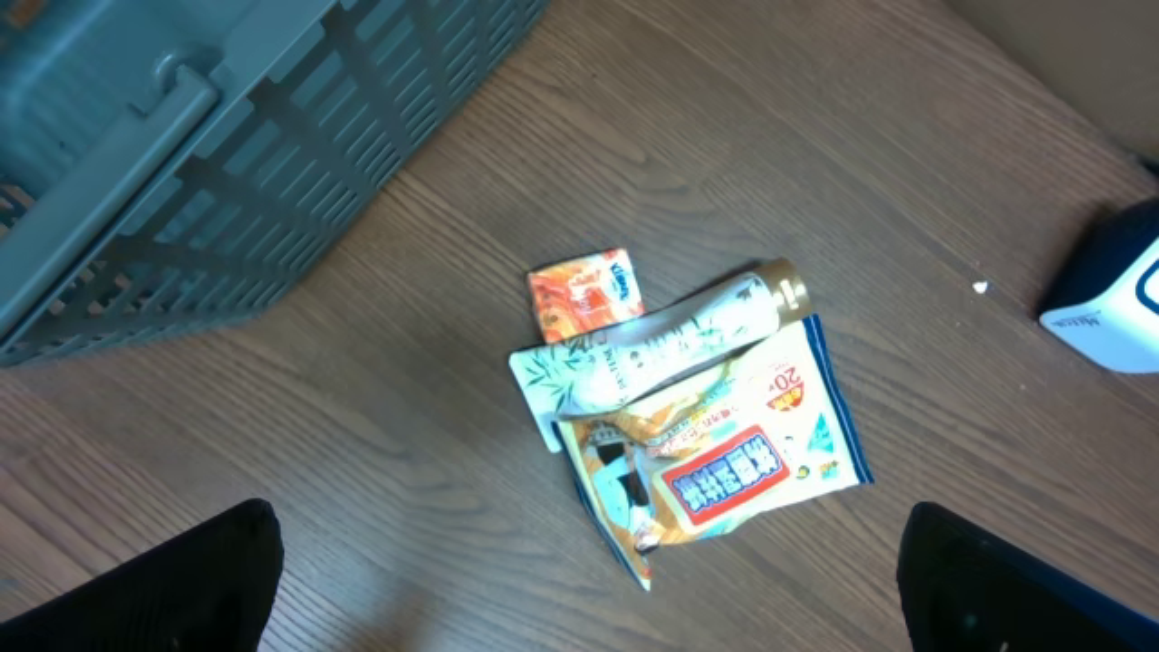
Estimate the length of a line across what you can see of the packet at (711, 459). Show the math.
Physical size ≈ 20.3 cm
Endpoints: (589, 512), (844, 402)
Size in the image = √((844 − 589)² + (512 − 402)²) = 278 px
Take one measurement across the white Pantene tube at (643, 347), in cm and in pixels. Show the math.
Physical size ≈ 21.2 cm
Endpoints: (529, 405), (796, 271)
Size in the image = √((796 − 529)² + (405 − 271)²) = 299 px
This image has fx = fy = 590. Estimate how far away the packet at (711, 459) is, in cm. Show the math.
Distance from the camera = focal length × physical size ÷ size in the image = 590 × 20.3 ÷ 278 = 43.1 cm
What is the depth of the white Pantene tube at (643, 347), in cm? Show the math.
Distance from the camera = focal length × physical size ÷ size in the image = 590 × 21.2 ÷ 299 = 41.8 cm
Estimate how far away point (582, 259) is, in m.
0.419
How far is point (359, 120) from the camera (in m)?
0.293
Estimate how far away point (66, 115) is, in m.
0.409
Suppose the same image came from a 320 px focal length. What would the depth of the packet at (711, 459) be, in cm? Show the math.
Distance from the camera = focal length × physical size ÷ size in the image = 320 × 20.3 ÷ 278 = 23.4 cm
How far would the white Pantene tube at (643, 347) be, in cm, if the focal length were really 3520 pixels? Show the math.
Distance from the camera = focal length × physical size ÷ size in the image = 3520 × 21.2 ÷ 299 = 249.6 cm
